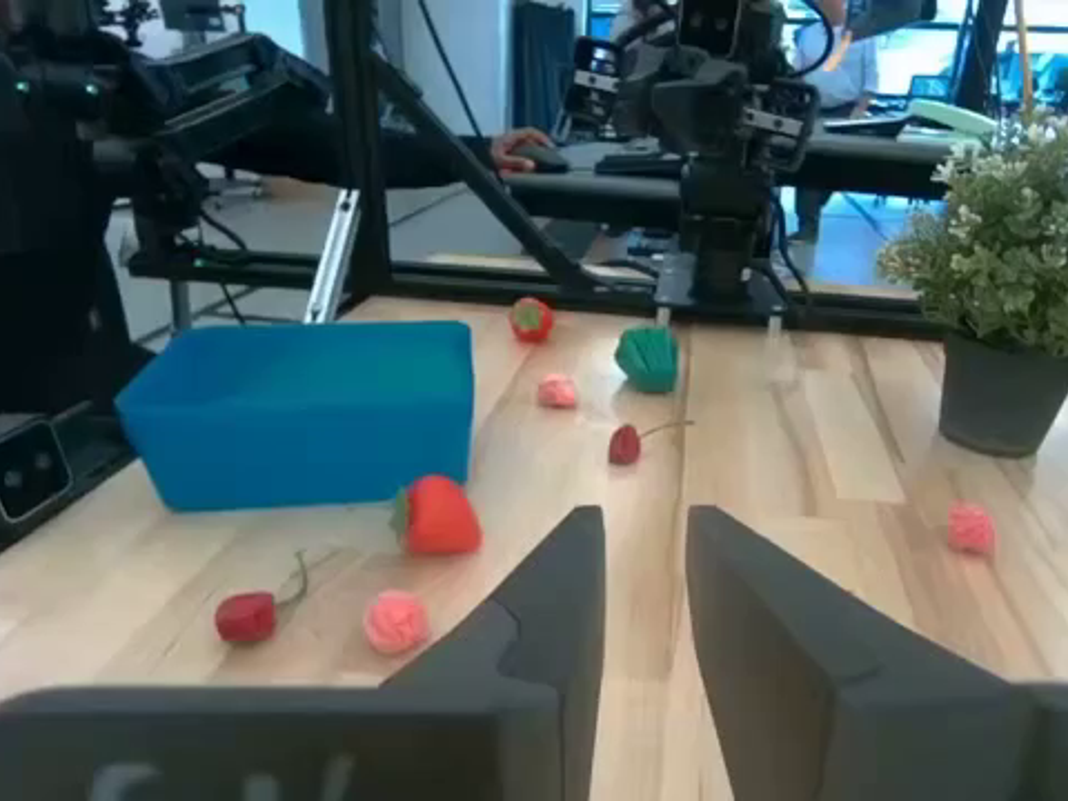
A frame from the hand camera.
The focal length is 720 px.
Question: How far is the strawberry from me, looking through this camera?
Answer: around 35.6 cm

Question: What's the actual width across the tupperware?
Answer: around 17.5 cm

Question: Before I do anything, I need to know how wide the strawberry is.
Answer: around 3.7 cm

